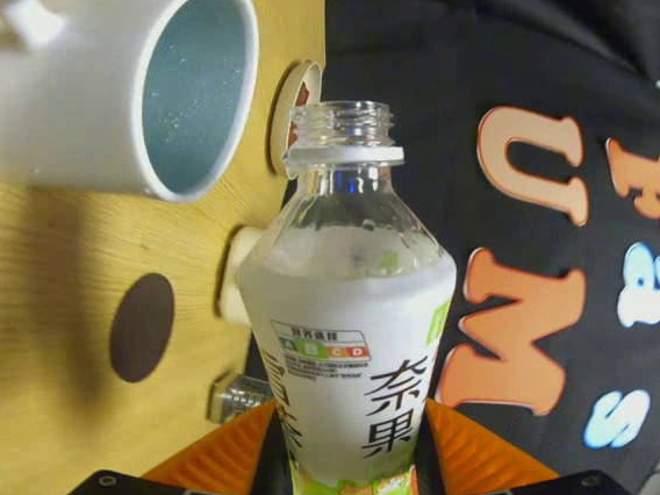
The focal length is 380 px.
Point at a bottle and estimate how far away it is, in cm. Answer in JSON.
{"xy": [348, 273], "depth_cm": 7.9}
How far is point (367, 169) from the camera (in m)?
0.09
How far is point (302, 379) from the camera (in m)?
0.09
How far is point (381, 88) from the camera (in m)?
0.78
